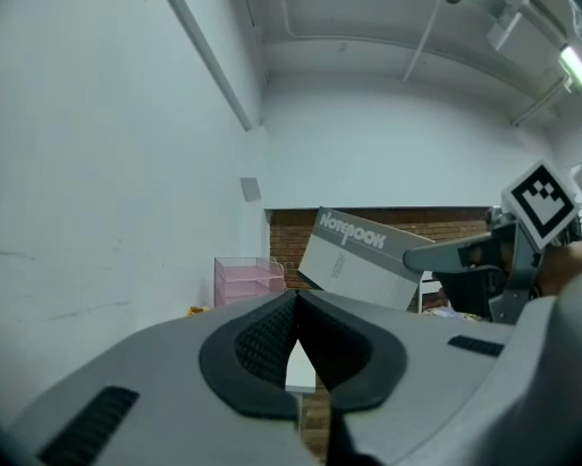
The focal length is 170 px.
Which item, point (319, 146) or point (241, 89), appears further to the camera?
point (319, 146)

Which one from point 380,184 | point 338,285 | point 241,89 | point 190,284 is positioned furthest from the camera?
point 380,184

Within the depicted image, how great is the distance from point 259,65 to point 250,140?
90.8 cm

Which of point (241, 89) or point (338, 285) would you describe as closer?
point (338, 285)

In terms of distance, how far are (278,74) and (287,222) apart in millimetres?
1779

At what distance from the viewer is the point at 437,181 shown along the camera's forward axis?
1.261 meters

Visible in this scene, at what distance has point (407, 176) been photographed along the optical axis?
1.302 meters

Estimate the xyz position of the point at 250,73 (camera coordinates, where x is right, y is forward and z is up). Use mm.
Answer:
(-375, 1101, 1386)

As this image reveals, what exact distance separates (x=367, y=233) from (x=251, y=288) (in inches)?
20.61

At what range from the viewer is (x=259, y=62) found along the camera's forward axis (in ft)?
4.053

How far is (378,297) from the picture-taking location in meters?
0.205

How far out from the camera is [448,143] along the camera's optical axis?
1261 millimetres

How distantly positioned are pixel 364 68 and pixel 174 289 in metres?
2.643

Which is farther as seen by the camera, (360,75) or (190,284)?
(360,75)

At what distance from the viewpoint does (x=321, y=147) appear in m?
1.410

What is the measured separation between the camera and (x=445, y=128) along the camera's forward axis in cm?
127.3

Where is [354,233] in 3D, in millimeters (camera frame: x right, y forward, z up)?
(97, 251, -1)

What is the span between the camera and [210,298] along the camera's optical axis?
3.049 feet

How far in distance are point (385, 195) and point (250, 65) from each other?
1672 millimetres

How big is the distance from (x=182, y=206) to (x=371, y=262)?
796 millimetres

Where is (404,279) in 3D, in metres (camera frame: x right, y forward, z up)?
(0.138, 0.186, -0.060)

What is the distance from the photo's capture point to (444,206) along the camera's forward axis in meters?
1.253

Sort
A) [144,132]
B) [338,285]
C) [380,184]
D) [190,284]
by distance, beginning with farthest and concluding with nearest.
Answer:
[380,184] → [190,284] → [144,132] → [338,285]
